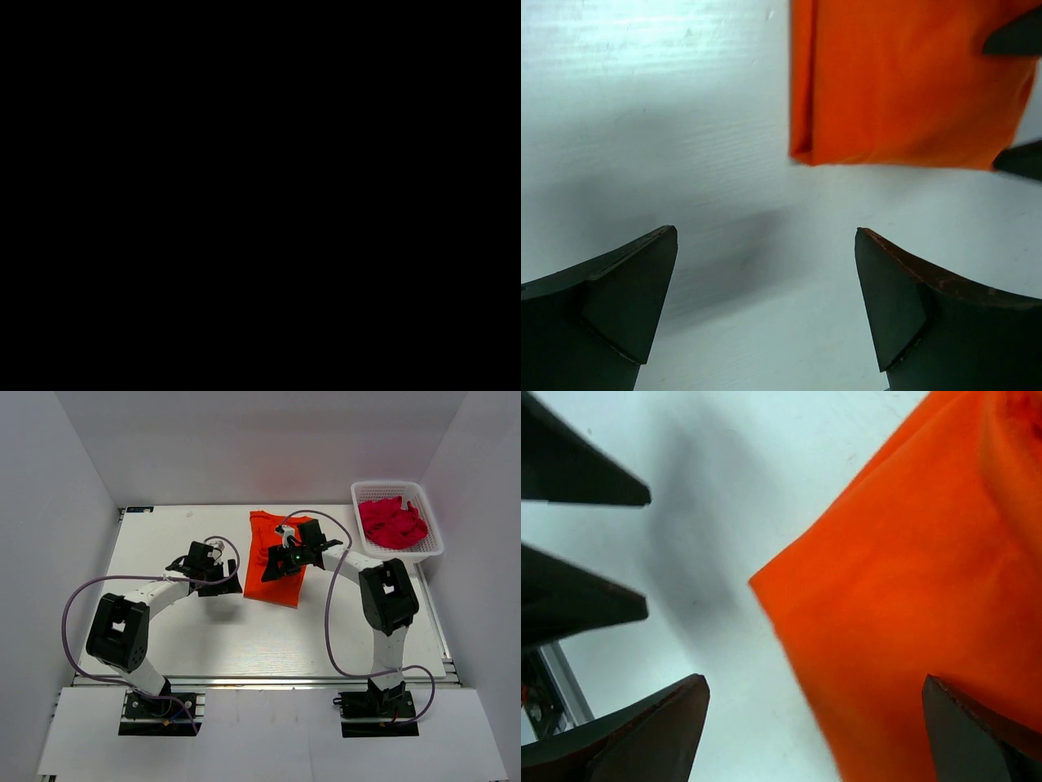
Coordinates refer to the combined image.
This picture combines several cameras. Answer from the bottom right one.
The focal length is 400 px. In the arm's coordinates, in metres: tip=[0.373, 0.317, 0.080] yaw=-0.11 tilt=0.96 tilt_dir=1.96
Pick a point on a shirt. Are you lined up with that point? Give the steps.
Shirt: pixel (965, 592)
Going straight down, the gripper lands at: (869, 669)
Error right in the image: about 0.040 m
Error up in the image: about 0.035 m
Image right, in the arm's axes = (cos(yaw), sin(yaw)) = (cos(-0.11), sin(-0.11)) = (0.994, -0.110)
Image up, in the arm's axes = (-sin(yaw), cos(yaw)) = (0.110, 0.994)
Move = error right * image right + error up * image up = 0.040 * (0.994, -0.110) + 0.035 * (0.110, 0.994) = (0.044, 0.030) m
Target = tip + move = (0.373, 0.317) + (0.044, 0.030) = (0.417, 0.347) m
Length of the move = sqrt(0.044^2 + 0.030^2) = 0.053 m
Lined up (within 0.02 m)? 0.053 >= 0.02, so no
